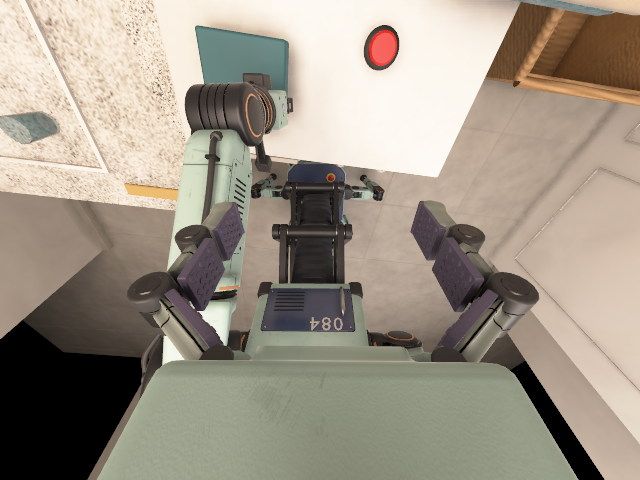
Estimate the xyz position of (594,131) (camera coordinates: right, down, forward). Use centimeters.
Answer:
(158.3, -62.6, 129.9)

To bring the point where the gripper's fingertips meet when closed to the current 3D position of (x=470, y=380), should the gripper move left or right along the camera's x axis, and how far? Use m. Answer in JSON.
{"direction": "right", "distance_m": 0.026}

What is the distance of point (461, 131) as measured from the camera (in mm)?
1316

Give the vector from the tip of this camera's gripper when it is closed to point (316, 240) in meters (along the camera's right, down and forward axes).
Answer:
(-0.018, 0.017, 0.752)

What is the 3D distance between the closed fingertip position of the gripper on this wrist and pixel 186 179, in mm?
185

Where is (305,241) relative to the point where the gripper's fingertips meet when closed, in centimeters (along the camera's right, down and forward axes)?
(-6.1, 2.1, 73.8)

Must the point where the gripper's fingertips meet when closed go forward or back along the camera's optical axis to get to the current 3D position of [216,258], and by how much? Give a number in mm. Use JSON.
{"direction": "back", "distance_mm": 29}

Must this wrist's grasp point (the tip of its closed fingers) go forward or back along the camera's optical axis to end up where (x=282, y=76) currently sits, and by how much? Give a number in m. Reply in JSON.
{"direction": "forward", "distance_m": 0.294}

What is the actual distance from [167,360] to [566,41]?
184.8 cm

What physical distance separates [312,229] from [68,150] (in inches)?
30.08

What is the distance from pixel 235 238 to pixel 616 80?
60.32 inches

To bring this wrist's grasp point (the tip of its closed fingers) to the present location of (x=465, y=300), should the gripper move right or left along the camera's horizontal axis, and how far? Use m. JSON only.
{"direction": "right", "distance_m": 0.055}

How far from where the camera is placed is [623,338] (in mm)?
1096

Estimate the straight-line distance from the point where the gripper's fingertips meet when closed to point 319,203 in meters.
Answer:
0.989

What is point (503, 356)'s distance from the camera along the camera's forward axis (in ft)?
10.109

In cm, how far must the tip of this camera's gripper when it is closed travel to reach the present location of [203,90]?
22.9

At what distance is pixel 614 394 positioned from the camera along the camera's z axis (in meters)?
1.106

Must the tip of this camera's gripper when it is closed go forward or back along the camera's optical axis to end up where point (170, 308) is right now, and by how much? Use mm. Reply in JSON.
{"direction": "back", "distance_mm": 63}

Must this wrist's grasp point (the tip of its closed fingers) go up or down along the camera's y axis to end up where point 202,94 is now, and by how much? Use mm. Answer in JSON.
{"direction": "up", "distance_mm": 145}

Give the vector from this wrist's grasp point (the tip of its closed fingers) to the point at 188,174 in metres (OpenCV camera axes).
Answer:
(-0.145, -0.055, 0.101)
